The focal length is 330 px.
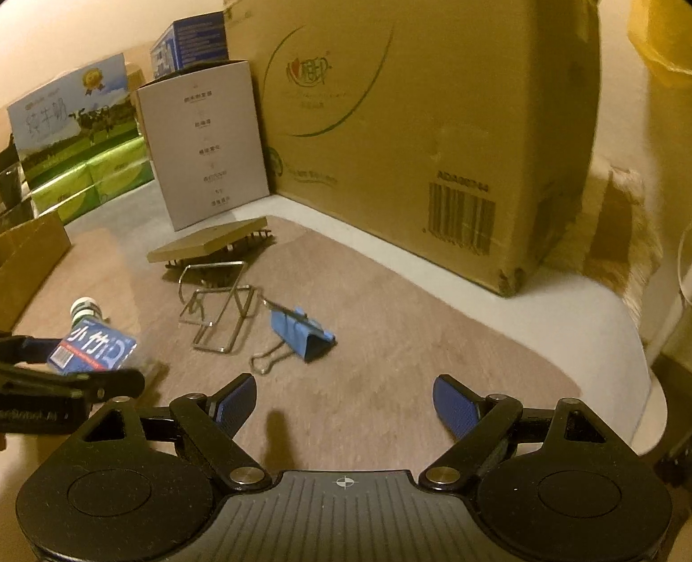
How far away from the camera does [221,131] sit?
0.343 m

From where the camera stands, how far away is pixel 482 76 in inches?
6.28

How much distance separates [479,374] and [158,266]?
0.308 m

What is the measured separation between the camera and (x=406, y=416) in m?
0.162

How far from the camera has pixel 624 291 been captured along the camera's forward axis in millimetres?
218

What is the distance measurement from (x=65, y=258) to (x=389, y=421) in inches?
19.09

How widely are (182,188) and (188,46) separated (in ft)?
0.780

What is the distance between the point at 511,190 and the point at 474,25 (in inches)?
4.22

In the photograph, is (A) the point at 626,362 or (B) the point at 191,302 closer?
(A) the point at 626,362

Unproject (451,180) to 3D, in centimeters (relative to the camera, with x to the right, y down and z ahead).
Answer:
(7.3, -7.1, 21.8)

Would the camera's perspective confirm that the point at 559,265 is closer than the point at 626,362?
No

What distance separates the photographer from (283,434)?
0.160 meters

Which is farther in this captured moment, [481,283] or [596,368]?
[481,283]

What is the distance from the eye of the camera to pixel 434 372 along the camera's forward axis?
0.600ft

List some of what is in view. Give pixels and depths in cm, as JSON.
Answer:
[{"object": "blue binder clip", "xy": [301, 332], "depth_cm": 19.4}]

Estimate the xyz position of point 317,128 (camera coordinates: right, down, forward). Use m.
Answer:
(-0.027, -0.147, 0.298)

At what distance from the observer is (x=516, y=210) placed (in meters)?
0.191

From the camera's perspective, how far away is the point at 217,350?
8.23 inches
